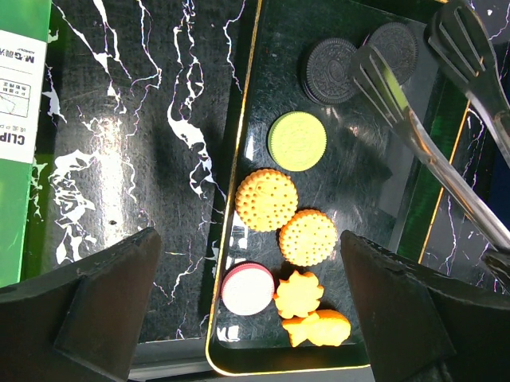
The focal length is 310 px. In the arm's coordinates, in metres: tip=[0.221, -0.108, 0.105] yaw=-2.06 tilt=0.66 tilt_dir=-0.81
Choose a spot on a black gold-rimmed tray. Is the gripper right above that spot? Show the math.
Black gold-rimmed tray: at (369, 183)
Going straight down, the gripper lands at: (227, 196)
Error right in the image ≈ 0.124 m
Error up in the image ≈ 0.001 m
Image right, in the arm's axes = (cos(yaw), sin(yaw)) = (cos(-2.06), sin(-2.06)) = (-0.470, -0.883)
Image up, in the arm's axes = (-sin(yaw), cos(yaw)) = (0.883, -0.470)
Move = error right × image right + error up × image up = 0.124 × (-0.470, -0.883) + 0.001 × (0.883, -0.470) = (-0.057, -0.110) m
Goal = tip + move = (0.221, -0.108) + (-0.057, -0.110) = (0.164, -0.218) m
Distance to move = √((-0.057)² + (-0.110)²) = 0.124 m
Lined up (within 0.02 m)? 0.124 ≥ 0.02, so no
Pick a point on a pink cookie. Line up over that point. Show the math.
Pink cookie: at (249, 284)
Going straight down, the gripper lands at: (227, 196)
Error right in the image ≈ 0.018 m
Error up in the image ≈ -0.078 m
Image right, in the arm's axes = (cos(yaw), sin(yaw)) = (cos(-2.06), sin(-2.06)) = (-0.470, -0.883)
Image up, in the arm's axes = (-sin(yaw), cos(yaw)) = (0.883, -0.470)
Move = error right × image right + error up × image up = 0.018 × (-0.470, -0.883) + (-0.078) × (0.883, -0.470) = (-0.077, 0.021) m
Goal = tip + move = (0.221, -0.108) + (-0.077, 0.021) = (0.144, -0.087) m
Distance to move = √((-0.077)² + 0.021²) = 0.080 m
Lined up to begin with (within 0.02 m)? 0.080 ≥ 0.02, so no
